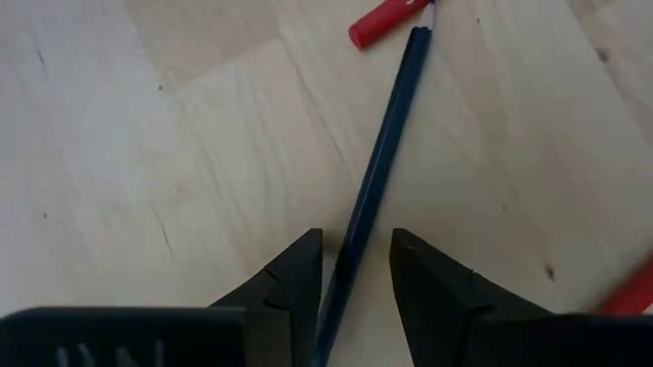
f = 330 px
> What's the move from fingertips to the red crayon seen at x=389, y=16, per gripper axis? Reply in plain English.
The arm brings its fingertips to the red crayon seen at x=389, y=16 by translating the gripper 0.4 inches to the right, 2.8 inches up and 1.0 inches forward.
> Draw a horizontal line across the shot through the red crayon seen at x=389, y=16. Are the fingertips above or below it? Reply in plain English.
The fingertips appear below the red crayon seen at x=389, y=16 in the shot.
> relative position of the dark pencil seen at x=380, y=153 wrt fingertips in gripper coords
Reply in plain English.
Measured from the fingertips in the gripper frame, the dark pencil seen at x=380, y=153 lies 0.2 inches to the right, 1.1 inches up and 0.3 inches forward.
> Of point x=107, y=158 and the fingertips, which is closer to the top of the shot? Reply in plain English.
Point x=107, y=158 is closer to the top edge than the fingertips.
